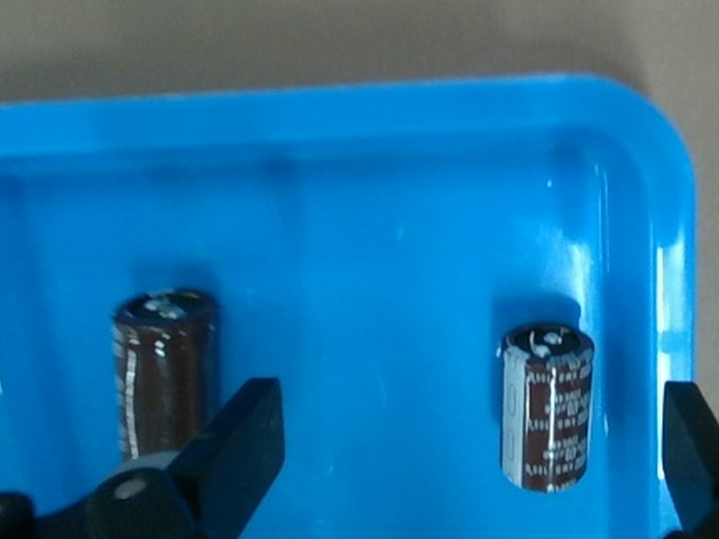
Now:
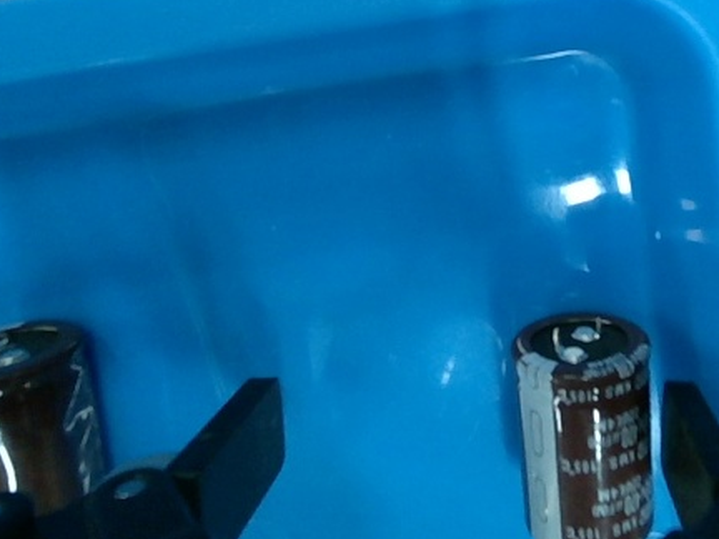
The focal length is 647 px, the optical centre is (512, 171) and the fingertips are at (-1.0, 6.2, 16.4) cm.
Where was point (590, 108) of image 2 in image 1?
[570, 191]
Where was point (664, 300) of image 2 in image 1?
[609, 321]
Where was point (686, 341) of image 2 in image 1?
[620, 349]
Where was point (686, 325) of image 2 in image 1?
[622, 339]
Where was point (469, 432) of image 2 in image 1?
[466, 397]
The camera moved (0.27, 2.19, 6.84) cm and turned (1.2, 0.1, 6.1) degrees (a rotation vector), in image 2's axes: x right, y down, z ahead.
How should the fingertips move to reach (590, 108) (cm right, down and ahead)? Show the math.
In image 1: (570, 191)
Lens distortion: small
With the camera's turn undone = (570, 191) rotated by (-1.2, -0.1, -6.1) degrees = (571, 198)
Disparity in y = 198 − 108 = 90 px
Pixels from centre = 198 − 171 = 27 px
Depth = (focal length × move down − pixels from centre × move ahead) ÷ disparity = (647 × 2.19 − 27 × 6.84) ÷ 90 = (1416.93 − 184.68) ÷ 90 = 1232.25 ÷ 90 = 13.7 cm
Right of the camera = (x − centre x) × depth ÷ focal length = (590 − 512) × 13.7 ÷ 647 = 1.7 cm
Down from the camera = (y − centre y) × depth ÷ focal length = (108 − 171) × 13.7 ÷ 647 = -1.3 cm
Offset = (right, down, depth) − fingertips = (1.7, -1.3, 13.7) − (-1.0, 6.2, 16.4) = (2.7, -7.5, -2.7) cm
Would closing now pinch that exact spot? no
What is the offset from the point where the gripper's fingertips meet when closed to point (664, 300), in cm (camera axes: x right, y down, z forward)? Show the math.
In image 1: (609, 321)
Lens distortion: small
With the camera's turn undone = (609, 321) rotated by (-1.2, -0.1, -6.1) degrees = (625, 324)
Disparity in x = 625 − 664 = -39 px
Pixels from centre = 625 − 512 = 113 px
Depth = (focal length × move right − pixels from centre × move ahead) ÷ disparity = (647 × 0.27 − 113 × 6.84) ÷ (-39) = (174.69 − 772.92) ÷ (-39) = -598.23 ÷ (-39) = 15.3 cm
Right of the camera = (x − centre x) × depth ÷ focal length = (664 − 512) × 15.3 ÷ 647 = 3.6 cm
Down from the camera = (y − centre y) × depth ÷ focal length = (300 − 171) × 15.3 ÷ 647 = 3.1 cm
Offset = (right, down, depth) − fingertips = (3.6, 3.1, 15.3) − (-1.0, 6.2, 16.4) = (4.6, -3.1, -1.1) cm
Would closing now pinch that exact spot? no
